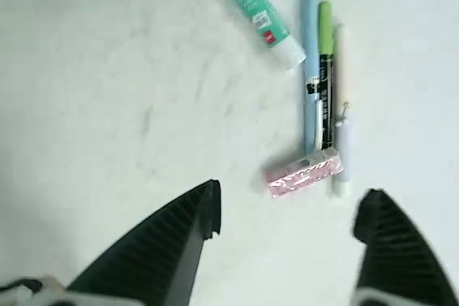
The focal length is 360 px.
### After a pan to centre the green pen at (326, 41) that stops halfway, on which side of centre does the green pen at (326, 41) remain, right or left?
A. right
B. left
A

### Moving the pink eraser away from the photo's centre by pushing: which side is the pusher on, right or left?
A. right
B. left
B

